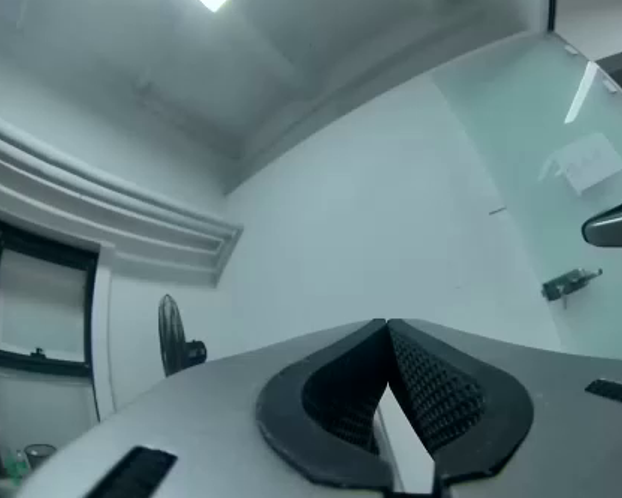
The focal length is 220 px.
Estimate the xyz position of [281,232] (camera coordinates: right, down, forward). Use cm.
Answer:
(-21.8, -11.9, 173.3)

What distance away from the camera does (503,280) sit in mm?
734

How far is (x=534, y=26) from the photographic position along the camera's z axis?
1.805ft

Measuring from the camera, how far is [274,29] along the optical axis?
1.488 m

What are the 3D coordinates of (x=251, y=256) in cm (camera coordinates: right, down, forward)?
(-48.5, 6.6, 193.9)

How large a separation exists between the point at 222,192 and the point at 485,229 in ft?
8.032

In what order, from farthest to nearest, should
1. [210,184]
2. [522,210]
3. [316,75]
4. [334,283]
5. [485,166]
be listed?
[210,184] → [316,75] → [334,283] → [485,166] → [522,210]

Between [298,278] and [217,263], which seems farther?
[217,263]

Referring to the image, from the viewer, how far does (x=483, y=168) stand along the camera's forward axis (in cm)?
82.9

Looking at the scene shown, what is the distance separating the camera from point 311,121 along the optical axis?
1993mm

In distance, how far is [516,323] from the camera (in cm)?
67.5

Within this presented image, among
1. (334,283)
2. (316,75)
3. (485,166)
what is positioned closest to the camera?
(485,166)

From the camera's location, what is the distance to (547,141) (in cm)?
59.9

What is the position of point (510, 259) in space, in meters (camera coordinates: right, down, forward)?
(0.821, 0.078, 0.720)

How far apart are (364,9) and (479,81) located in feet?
4.418

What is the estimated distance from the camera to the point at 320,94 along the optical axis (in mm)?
1936

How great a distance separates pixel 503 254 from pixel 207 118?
2.908 m

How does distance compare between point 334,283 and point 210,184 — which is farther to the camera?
point 210,184

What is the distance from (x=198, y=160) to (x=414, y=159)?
219.4cm

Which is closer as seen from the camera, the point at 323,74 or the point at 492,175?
the point at 492,175

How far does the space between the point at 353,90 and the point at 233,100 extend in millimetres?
1269

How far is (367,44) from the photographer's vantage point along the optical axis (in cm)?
162.6

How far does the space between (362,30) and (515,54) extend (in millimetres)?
1434
